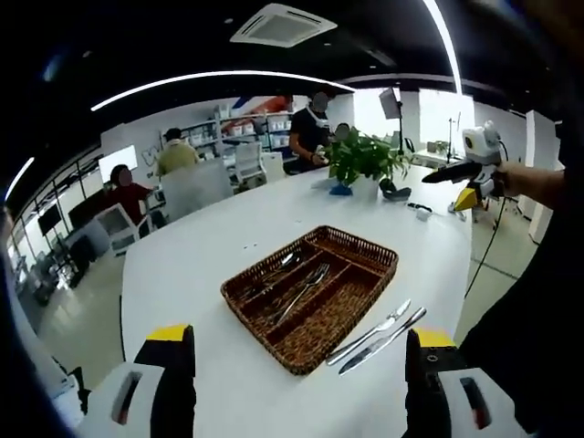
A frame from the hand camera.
Query: Please tell me the depth of the potted green plant near x=363, y=162 as seen from the camera.
1) 17.5 inches 2) 28.6 inches 3) 46.5 inches 4) 10.8 inches
Result: 2)
Query: what depth is the brown wicker tray near x=369, y=251 at
1) 19.3 inches 2) 5.0 inches 3) 37.8 inches 4) 9.8 inches
Result: 1)
Query: What is the depth value of the spot at x=322, y=301?
1) 24.3 inches 2) 9.2 inches 3) 39.5 inches 4) 15.0 inches
Result: 4)
Query: Checking: how far is the spot at x=262, y=109 from my camera right now?
1) 97.6 inches 2) 308.3 inches 3) 173.5 inches 4) 547.9 inches
Result: 3)
Query: At what distance from the camera does the spot at x=268, y=115 appear?
1) 296.7 inches 2) 176.0 inches
Result: 2)
Query: The white table near x=200, y=265 and the spot at x=183, y=192: which one is nearer to the camera?
1) the white table near x=200, y=265 2) the spot at x=183, y=192
Result: 1)
Query: I wonder if the spot at x=341, y=208 is further away from the camera than the spot at x=291, y=355.
1) Yes 2) No
Result: 1)
Query: Depth of the spot at x=258, y=161 from the viewer?
1) 452.0 inches 2) 103.0 inches 3) 215.7 inches 4) 947.2 inches
Result: 2)
